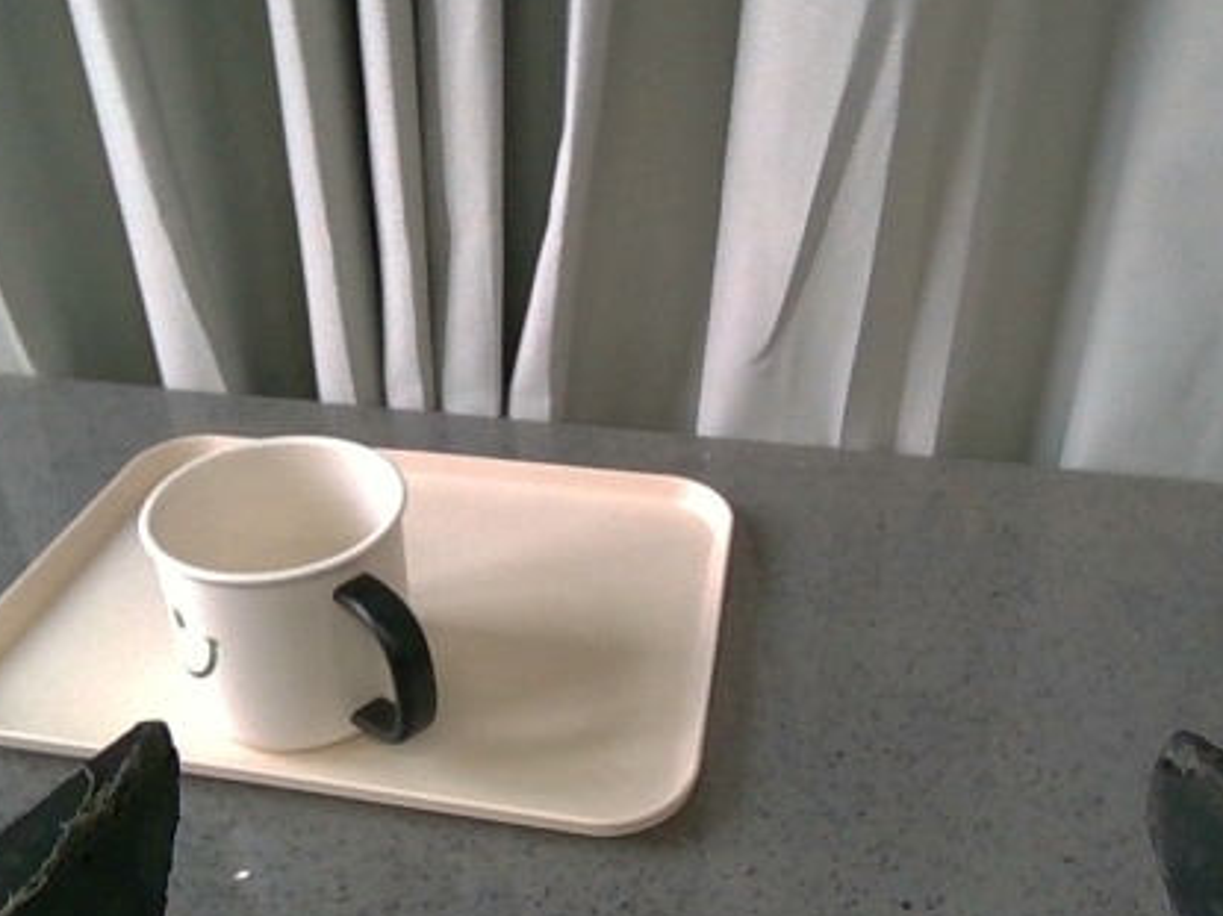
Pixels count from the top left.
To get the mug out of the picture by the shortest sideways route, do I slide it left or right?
Left

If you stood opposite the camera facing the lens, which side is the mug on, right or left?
Right

